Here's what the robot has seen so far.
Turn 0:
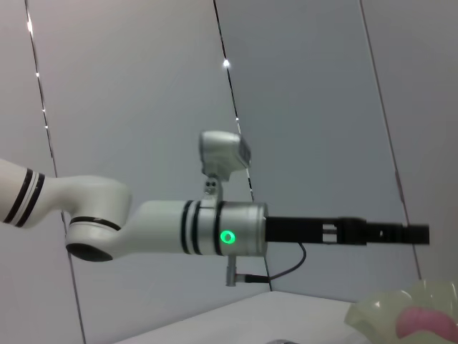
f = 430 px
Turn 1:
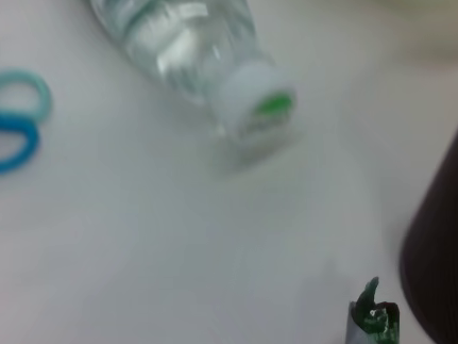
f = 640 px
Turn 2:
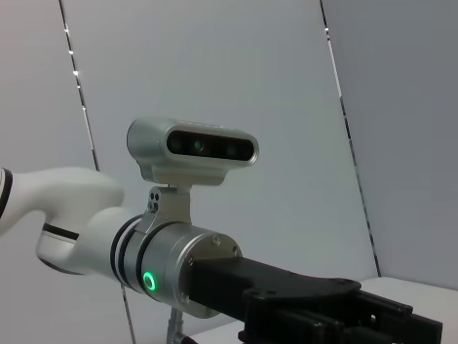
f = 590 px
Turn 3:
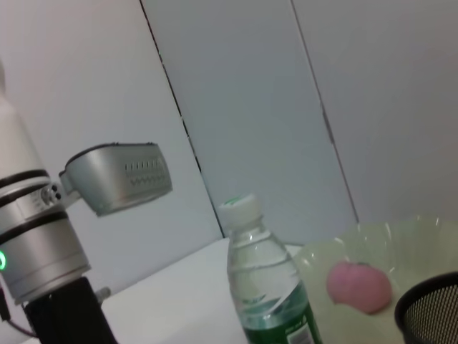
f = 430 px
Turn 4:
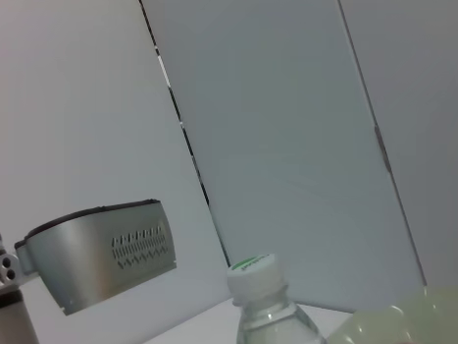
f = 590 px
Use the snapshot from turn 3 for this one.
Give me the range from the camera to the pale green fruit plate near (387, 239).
540 millimetres

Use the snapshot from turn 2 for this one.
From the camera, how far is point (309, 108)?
945 millimetres

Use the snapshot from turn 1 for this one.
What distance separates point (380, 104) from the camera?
297 millimetres

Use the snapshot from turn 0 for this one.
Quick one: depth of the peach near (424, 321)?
487 millimetres

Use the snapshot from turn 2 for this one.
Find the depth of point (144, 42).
871 millimetres

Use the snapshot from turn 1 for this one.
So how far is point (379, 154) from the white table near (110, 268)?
125 millimetres

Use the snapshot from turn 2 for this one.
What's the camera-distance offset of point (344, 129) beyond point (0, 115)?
154 millimetres

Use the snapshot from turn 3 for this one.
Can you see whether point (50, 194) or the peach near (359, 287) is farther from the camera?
the peach near (359, 287)

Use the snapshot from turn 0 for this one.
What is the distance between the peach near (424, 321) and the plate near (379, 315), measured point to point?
79 millimetres

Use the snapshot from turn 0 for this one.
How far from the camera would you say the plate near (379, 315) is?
560 millimetres

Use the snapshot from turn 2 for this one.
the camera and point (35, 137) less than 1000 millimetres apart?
yes

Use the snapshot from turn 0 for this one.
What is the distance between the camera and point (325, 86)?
751 millimetres

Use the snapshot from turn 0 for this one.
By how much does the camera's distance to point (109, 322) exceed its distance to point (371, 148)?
136 millimetres

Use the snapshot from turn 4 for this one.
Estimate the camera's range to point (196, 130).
891 millimetres

